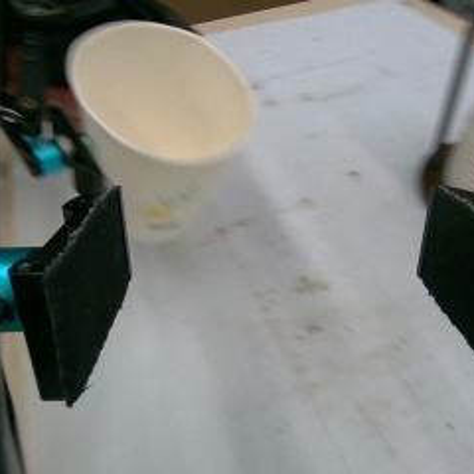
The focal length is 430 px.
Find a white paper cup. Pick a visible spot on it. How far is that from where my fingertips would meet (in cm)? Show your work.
Where the fingertips would meet: pixel (274, 261), depth: about 11.2 cm
White paper cup: pixel (162, 93), depth: about 20.7 cm
Forward = object depth - fingertip depth = 20.7 - 11.2 = 9.5 cm
Right of the fingertips: about -4.6 cm
Down from the fingertips: about -7.6 cm
Total distance = sqrt(forward^2 + right^2 + down^2) = sqrt(9.5^2 + (-4.6)^2 + (-7.6)^2) = 13.0 cm
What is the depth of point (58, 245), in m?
0.078
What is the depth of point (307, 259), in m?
0.284
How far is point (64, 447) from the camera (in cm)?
21.2
